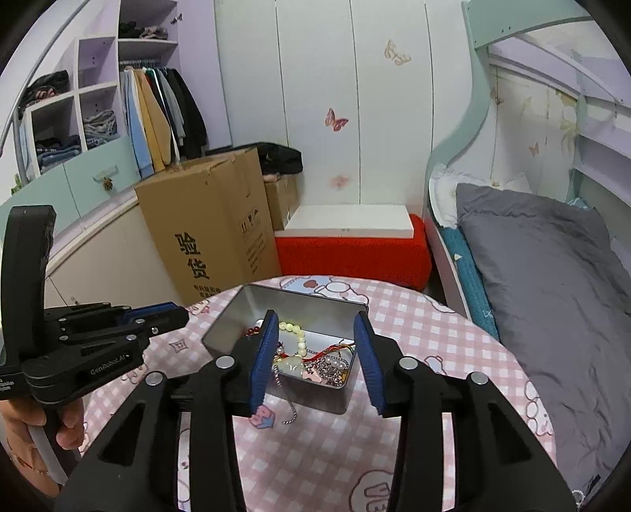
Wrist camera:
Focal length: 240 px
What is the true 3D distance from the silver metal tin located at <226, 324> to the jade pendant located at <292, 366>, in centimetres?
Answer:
About 8.2 centimetres.
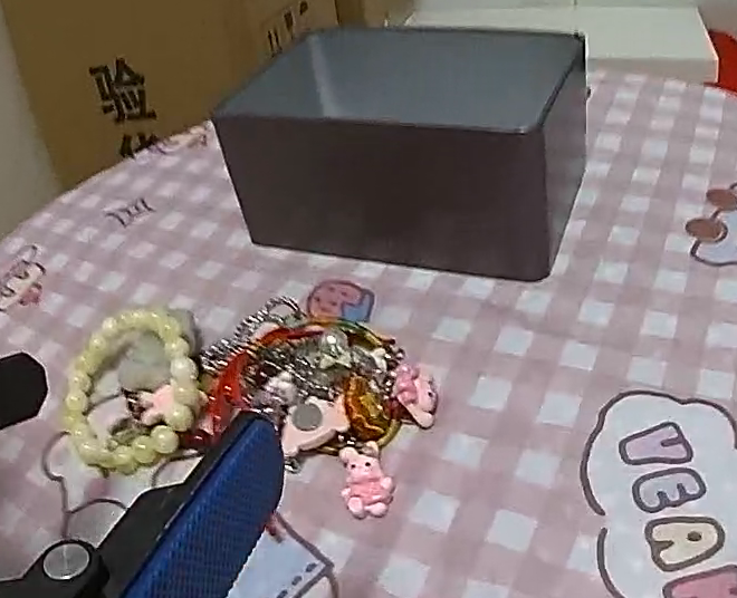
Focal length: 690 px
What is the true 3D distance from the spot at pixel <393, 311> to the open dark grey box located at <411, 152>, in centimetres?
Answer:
About 6.2 centimetres.
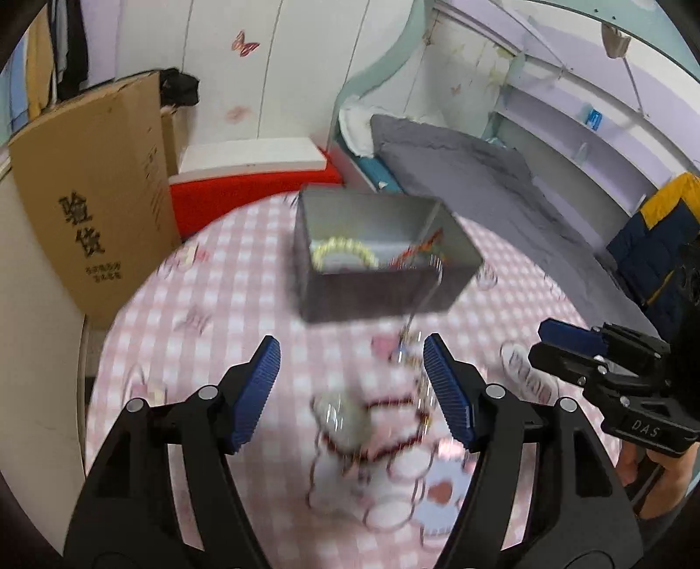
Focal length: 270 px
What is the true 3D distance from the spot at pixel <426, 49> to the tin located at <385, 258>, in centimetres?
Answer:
About 145.1 centimetres.
